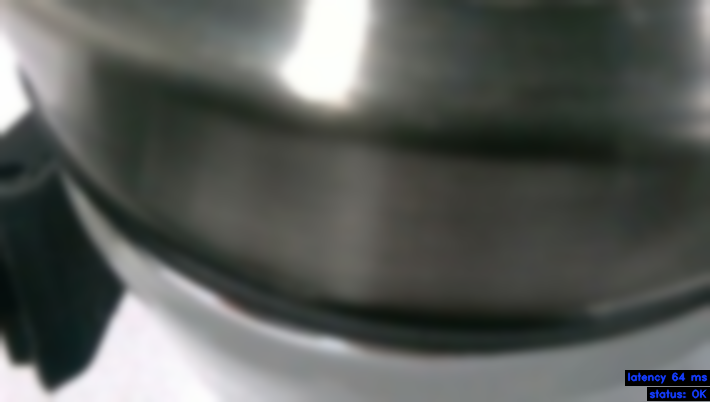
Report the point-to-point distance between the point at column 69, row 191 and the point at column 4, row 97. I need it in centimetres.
15.9 centimeters
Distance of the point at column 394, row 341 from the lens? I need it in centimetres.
6.8 centimeters
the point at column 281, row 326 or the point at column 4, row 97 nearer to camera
the point at column 281, row 326
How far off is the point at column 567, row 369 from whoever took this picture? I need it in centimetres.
7.1 centimeters
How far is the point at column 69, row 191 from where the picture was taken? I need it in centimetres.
8.1 centimeters
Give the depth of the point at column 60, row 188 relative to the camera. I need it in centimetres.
8.0 centimeters
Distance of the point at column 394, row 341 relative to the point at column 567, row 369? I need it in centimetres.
2.1 centimeters
